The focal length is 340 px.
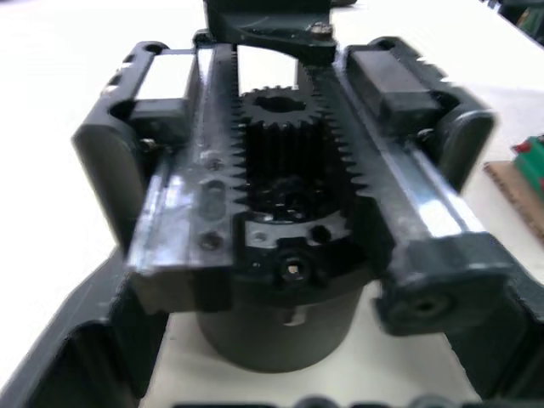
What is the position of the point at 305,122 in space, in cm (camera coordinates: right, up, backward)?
(0.7, 1.5, -6.3)

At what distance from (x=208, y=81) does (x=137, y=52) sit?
1.5cm

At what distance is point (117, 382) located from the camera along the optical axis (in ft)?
0.20

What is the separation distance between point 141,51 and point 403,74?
0.05m

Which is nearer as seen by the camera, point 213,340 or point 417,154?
point 417,154

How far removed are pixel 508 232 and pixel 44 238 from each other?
0.16 meters

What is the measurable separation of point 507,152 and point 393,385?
13.0 centimetres

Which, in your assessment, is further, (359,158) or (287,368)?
(287,368)

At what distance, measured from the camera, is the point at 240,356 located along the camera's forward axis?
80 mm

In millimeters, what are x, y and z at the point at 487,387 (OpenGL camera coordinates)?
(42, -35, -64)

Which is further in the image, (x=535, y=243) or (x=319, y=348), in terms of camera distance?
(x=535, y=243)

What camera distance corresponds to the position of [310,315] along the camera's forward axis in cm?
6.4

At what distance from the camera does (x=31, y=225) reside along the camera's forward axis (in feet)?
0.37

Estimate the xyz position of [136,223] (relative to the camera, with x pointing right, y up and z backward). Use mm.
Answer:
(-22, -3, -56)

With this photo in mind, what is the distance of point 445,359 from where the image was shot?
0.08 meters

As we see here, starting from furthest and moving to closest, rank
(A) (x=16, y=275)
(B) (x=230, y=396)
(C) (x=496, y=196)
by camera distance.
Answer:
(C) (x=496, y=196)
(A) (x=16, y=275)
(B) (x=230, y=396)

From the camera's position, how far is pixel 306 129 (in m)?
0.06

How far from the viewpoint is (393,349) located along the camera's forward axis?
0.08m

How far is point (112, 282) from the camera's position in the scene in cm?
6.3

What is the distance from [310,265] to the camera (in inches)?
2.21

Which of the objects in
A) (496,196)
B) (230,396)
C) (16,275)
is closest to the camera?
(230,396)

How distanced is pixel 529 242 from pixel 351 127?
0.323 ft

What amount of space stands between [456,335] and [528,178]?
9.7 centimetres
